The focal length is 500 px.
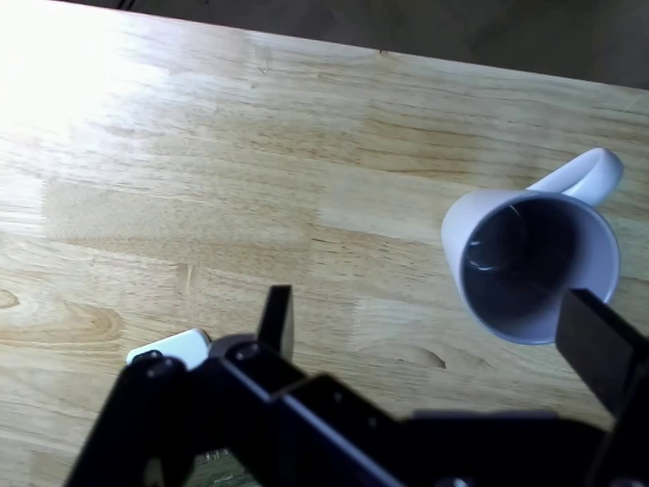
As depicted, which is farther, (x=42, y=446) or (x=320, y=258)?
(x=42, y=446)

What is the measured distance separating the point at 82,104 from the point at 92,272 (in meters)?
0.139

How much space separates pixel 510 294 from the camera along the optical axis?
13.23 inches

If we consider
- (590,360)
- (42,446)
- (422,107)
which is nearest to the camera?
(590,360)

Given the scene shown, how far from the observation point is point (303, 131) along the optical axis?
1.267 ft

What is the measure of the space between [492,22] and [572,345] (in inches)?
40.45

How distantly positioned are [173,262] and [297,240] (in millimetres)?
107

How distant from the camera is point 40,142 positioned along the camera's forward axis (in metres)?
0.410

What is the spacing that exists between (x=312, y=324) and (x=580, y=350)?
28.6cm

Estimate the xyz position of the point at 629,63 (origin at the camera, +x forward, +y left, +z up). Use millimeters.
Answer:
(997, -620, 365)

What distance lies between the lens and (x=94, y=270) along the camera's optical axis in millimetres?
426

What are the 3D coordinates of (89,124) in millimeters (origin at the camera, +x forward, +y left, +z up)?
(403, 188, 95)

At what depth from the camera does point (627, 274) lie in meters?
0.381

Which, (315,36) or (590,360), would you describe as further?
(315,36)

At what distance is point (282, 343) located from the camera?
0.424 ft

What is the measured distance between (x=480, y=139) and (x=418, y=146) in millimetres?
46

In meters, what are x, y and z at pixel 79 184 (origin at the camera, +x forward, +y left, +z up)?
(0.413, 0.201, 0.049)

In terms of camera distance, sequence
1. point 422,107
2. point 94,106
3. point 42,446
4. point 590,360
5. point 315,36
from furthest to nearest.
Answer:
point 315,36
point 42,446
point 94,106
point 422,107
point 590,360

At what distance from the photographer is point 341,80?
0.376m

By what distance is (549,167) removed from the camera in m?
0.372

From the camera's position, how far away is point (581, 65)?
3.307ft

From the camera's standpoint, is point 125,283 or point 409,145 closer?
point 409,145

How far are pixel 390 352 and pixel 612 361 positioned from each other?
0.291 meters
